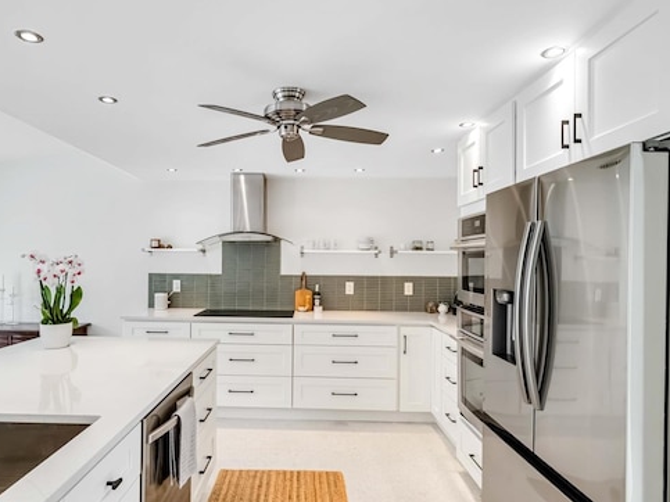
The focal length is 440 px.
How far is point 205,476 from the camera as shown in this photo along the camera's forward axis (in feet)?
7.67

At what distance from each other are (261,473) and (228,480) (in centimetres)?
23

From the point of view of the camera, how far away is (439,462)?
3.18m

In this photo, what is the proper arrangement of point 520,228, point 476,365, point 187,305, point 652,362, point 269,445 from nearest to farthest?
point 652,362, point 520,228, point 476,365, point 269,445, point 187,305

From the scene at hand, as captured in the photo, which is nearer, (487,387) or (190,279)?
(487,387)

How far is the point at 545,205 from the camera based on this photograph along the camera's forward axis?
1665mm

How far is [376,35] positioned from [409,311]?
10.9 ft

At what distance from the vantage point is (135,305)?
14.9 ft

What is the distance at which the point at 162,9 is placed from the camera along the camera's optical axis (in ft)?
4.85

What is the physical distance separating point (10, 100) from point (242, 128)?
127cm

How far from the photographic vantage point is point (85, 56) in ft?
5.83

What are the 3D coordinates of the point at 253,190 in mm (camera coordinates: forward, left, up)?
(4339, 830, 599)

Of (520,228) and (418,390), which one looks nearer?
(520,228)

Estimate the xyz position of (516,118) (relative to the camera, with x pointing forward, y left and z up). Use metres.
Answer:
(2.31, -0.89, 0.66)

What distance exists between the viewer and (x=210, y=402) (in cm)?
241

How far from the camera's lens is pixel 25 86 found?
2.05 meters

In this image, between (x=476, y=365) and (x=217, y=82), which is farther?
(x=476, y=365)

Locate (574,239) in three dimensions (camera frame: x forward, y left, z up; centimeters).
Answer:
(151, -77, 4)

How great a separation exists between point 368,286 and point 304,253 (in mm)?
751

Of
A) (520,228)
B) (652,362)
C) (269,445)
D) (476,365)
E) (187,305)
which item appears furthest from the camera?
(187,305)

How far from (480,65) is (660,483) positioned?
1.64 meters

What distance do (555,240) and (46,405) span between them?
1.80m

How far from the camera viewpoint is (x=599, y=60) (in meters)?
1.70
